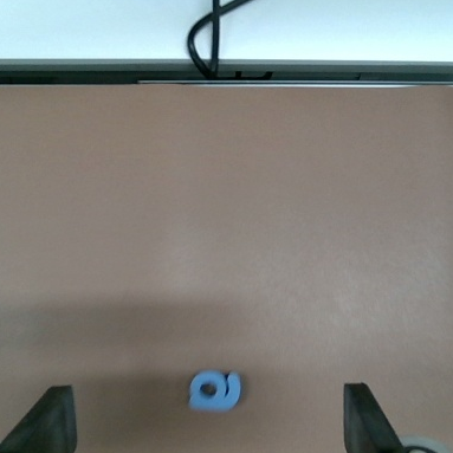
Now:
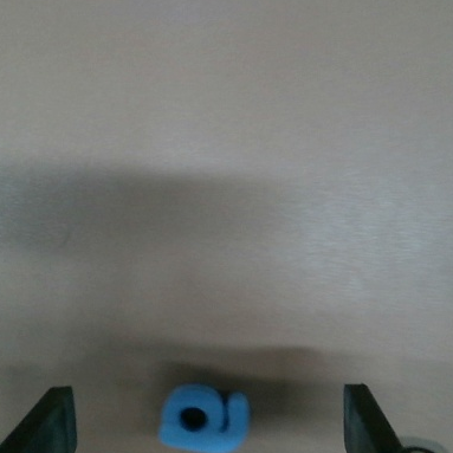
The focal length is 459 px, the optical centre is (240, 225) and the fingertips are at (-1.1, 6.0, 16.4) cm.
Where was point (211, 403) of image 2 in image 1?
[218, 380]
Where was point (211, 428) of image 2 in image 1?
[219, 395]
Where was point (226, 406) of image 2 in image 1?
[227, 380]
